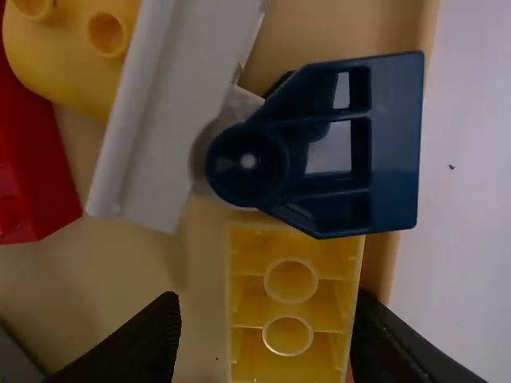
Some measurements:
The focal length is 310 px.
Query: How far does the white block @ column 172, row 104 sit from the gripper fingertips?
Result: 6.8 cm
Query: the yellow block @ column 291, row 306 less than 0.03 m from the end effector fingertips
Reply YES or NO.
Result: YES
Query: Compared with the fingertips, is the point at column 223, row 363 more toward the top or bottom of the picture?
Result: bottom
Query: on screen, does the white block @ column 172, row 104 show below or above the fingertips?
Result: above
